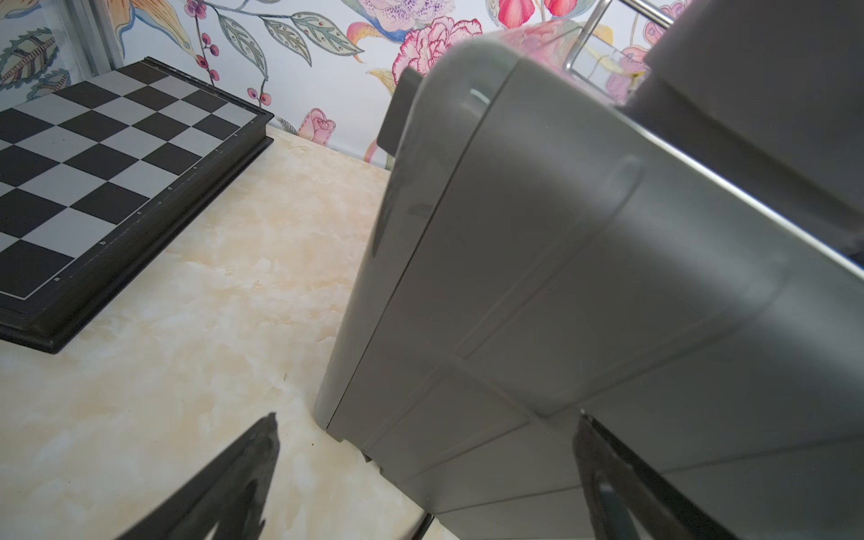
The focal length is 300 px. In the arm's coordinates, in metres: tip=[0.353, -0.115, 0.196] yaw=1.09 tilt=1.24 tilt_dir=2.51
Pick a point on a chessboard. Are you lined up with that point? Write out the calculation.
Chessboard: at (121, 152)
Where the gripper would land, going straight down: (331, 506)
Error right in the picture: about -0.248 m
Error up in the picture: about 0.236 m
Picture right, in the arm's axes = (cos(yaw), sin(yaw)) = (cos(1.09), sin(1.09)) = (0.462, 0.887)
Picture up, in the arm's axes = (-sin(yaw), cos(yaw)) = (-0.887, 0.462)
Move = error right * picture right + error up * picture up = -0.248 * (0.462, 0.887) + 0.236 * (-0.887, 0.462) = (-0.324, -0.111) m
Goal = tip + move = (0.353, -0.115) + (-0.324, -0.111) = (0.029, -0.226) m
Distance to move = sqrt((-0.324)^2 + (-0.111)^2) = 0.342 m
Lined up (within 0.02 m)? 0.342 >= 0.02, so no
